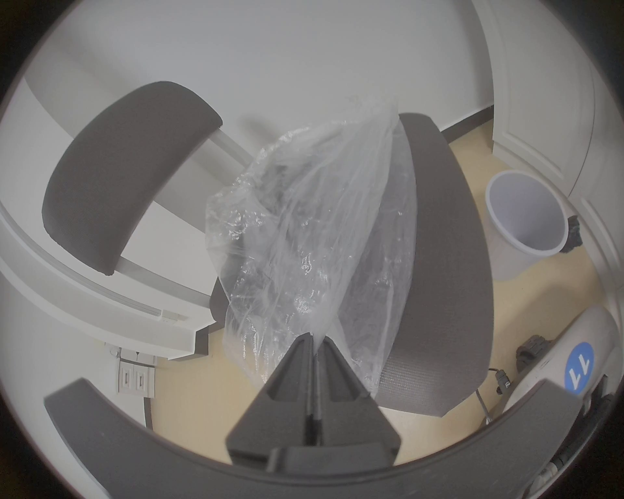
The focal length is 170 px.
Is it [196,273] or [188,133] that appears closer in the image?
[188,133]

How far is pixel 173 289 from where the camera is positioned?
0.228 meters

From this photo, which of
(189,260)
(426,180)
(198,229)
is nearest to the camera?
(426,180)

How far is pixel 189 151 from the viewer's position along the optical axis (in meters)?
0.244

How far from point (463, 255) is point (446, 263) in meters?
0.014

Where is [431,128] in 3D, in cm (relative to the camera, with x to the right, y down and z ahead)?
(17.5, -17.9, 17.7)

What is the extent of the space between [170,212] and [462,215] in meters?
0.499

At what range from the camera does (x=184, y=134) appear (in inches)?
8.98

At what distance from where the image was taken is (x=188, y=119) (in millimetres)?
228

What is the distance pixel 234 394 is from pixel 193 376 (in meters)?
0.466

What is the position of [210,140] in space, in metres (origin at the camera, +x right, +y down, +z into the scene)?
(-0.233, -0.253, 0.304)

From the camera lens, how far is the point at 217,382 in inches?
27.70

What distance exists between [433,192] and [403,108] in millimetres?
643

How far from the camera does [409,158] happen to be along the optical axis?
166 millimetres

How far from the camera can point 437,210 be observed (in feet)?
0.407

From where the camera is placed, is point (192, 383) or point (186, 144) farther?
point (192, 383)

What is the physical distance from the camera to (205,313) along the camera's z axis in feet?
2.382

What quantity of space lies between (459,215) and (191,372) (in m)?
1.485

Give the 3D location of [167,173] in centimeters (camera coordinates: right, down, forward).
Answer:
(-25.1, -13.3, 21.9)

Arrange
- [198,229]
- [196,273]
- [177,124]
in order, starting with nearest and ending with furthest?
1. [177,124]
2. [198,229]
3. [196,273]

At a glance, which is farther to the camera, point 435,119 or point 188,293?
point 435,119

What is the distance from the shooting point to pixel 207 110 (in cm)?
25.8

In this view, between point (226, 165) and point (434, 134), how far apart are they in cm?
59.8
